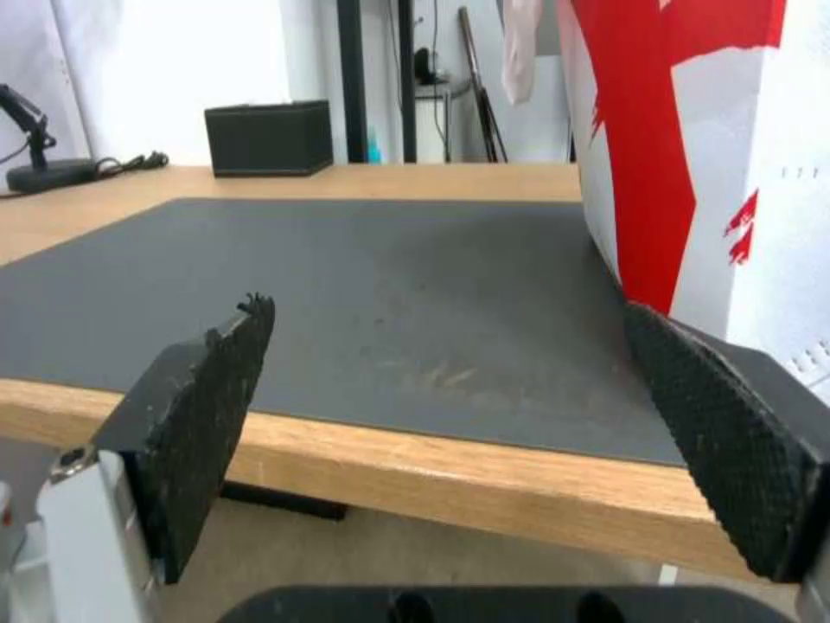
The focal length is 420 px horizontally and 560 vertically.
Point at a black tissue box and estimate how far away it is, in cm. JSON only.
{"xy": [281, 139], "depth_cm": 76.2}
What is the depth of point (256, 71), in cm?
86.4
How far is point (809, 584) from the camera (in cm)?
7.2
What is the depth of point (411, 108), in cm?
147.5
